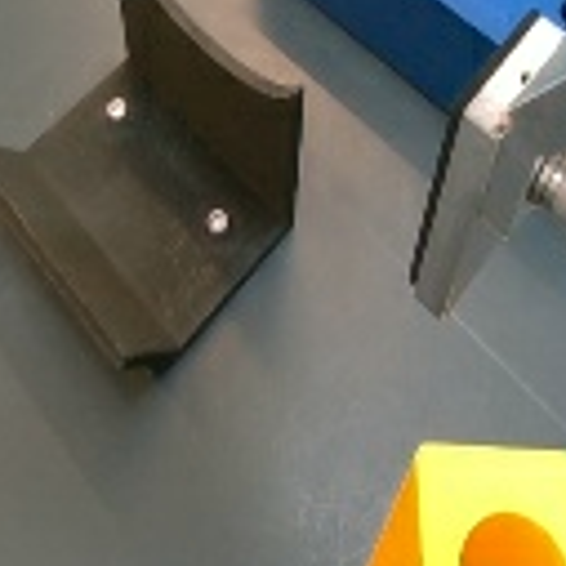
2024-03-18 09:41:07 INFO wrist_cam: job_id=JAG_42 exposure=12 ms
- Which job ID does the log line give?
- JAG_42
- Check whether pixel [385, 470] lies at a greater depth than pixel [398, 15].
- No
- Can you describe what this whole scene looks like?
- Several objects sit on a plain grey surface, including a dark bracket-like piece with raised sides on the left and a metallic silver part at the right edge. Part of something blue shows at the top right, and a bright yellow and orange object is cut off at the bottom right.
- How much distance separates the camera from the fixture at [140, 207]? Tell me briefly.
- 33.7 cm from the camera.
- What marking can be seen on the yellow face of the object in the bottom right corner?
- A rounded orange shape
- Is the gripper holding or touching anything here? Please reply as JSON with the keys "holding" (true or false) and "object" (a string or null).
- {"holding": false, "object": null}
